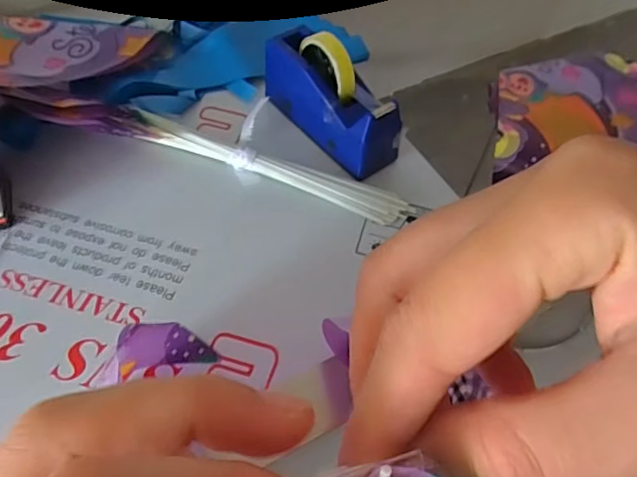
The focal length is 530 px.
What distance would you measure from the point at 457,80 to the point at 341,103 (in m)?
1.068

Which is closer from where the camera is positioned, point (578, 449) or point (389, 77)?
point (578, 449)

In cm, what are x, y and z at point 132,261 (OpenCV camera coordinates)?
(-20.7, 2.6, 59.2)

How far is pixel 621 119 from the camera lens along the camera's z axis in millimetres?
838

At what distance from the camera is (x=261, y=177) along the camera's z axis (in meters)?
0.660

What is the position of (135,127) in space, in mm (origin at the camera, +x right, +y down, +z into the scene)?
(-236, -143, 683)

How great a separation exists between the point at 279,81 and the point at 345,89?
112mm

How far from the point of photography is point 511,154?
76.8cm

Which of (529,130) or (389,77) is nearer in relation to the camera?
(529,130)

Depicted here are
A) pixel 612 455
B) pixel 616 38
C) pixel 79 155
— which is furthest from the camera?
pixel 616 38

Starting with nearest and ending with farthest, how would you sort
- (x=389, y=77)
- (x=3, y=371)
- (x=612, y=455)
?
1. (x=612, y=455)
2. (x=3, y=371)
3. (x=389, y=77)

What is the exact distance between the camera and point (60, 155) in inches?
28.37

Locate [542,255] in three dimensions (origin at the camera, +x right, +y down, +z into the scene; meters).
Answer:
(0.040, 0.003, 0.095)

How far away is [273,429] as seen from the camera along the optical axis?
0.337 feet

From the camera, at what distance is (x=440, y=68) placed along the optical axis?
158.7cm

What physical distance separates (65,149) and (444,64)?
1.192 m

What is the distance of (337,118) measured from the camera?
64.4cm

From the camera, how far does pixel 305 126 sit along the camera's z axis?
2.312 ft

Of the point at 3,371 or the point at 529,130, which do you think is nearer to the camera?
the point at 3,371

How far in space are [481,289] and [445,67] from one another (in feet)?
5.302

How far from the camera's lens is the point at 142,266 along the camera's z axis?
1.932ft

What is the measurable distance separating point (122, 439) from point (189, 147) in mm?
620

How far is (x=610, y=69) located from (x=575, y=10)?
1116 mm
